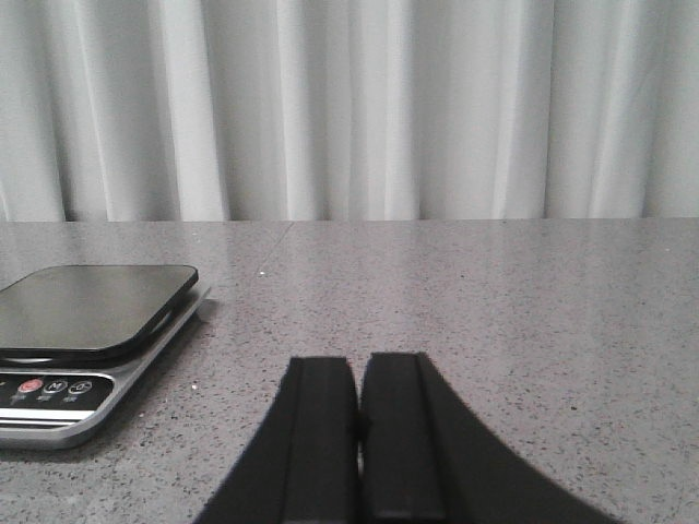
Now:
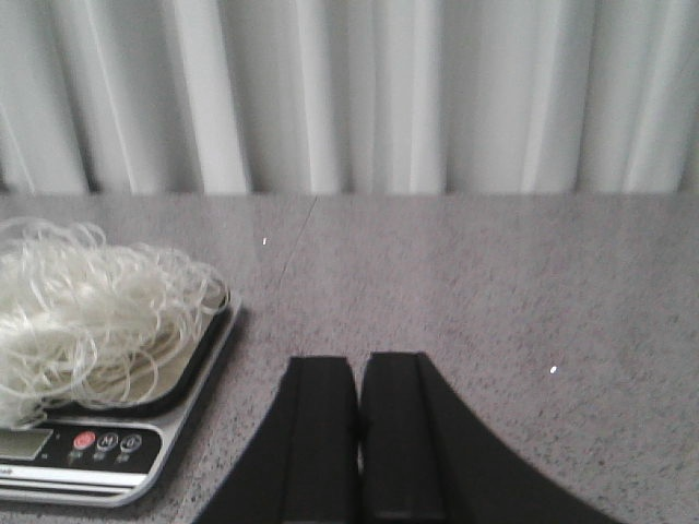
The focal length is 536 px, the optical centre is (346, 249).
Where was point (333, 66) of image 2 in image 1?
[310, 96]
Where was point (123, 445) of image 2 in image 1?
[72, 389]
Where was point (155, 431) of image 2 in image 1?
[107, 378]
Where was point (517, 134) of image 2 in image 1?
[485, 163]
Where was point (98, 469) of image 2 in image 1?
[42, 408]
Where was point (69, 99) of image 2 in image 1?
[53, 128]
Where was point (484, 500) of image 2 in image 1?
on the gripper
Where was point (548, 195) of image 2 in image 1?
[518, 221]
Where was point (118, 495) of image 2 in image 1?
[61, 426]
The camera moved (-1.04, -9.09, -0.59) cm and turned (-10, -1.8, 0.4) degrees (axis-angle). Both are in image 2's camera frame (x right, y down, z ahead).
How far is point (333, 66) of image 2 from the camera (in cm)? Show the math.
Same point in image 1: (310, 96)
Lens distortion: small
With the camera's turn undone = (310, 96) rotated by (10, 1.8, -0.4) degrees = (324, -11)
Disparity in y = -11 - 66 = -77 px
Pixels from centre = -11 - 249 = -260 px
Depth = (focal length * move down - pixels from centre * move ahead) / disparity = (536 * (-9.09) - (-260) * (-0.59)) / (-77) = (-4872.24 - 153.4) / (-77) = -5025.64 / (-77) = 65.3 cm
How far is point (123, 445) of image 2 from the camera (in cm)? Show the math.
Same point in image 1: (72, 389)
Lens distortion: small
With the camera's turn undone = (72, 389) rotated by (10, 1.8, -0.4) degrees = (101, 293)
Disparity in y = 293 - 445 = -152 px
Pixels from centre = 293 - 249 = 44 px
Depth = (focal length * move down - pixels from centre * move ahead) / disparity = (536 * (-9.09) - 44 * (-0.59)) / (-152) = (-4872.24 - (-25.96)) / (-152) = -4846.28 / (-152) = 31.9 cm
